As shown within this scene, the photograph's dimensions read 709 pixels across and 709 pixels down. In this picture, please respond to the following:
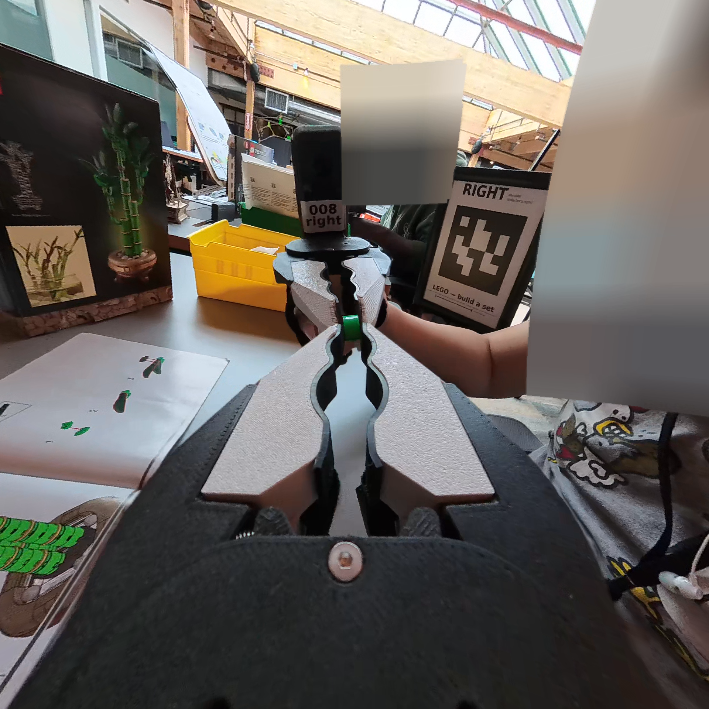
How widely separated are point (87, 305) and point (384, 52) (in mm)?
6544

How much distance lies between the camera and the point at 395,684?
0.038 metres

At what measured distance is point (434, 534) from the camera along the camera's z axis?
5.7 cm

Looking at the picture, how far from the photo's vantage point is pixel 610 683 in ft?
0.127

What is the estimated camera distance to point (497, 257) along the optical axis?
59.9 centimetres

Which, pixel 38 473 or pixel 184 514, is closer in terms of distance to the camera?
pixel 184 514

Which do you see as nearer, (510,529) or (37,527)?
(510,529)

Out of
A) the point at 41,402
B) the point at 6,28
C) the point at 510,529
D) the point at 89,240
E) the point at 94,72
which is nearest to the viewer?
the point at 510,529

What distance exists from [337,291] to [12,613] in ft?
0.881

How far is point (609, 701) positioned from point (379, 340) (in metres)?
0.097

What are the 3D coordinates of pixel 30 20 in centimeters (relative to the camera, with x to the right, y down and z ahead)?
(-408.9, -421.9, 375.7)

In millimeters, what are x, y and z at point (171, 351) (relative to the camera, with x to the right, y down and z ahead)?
(-233, -4, 378)

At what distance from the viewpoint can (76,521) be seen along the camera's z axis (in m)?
0.192

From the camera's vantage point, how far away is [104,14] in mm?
4692

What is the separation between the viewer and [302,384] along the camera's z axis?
0.096 meters

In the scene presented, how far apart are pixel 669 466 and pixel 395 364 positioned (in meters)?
0.280

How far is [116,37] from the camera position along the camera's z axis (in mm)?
4944

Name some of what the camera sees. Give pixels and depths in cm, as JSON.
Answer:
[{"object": "open instruction booklet", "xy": [107, 403], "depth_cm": 28.5}, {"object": "yellow bin", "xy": [234, 264], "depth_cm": 50.1}]
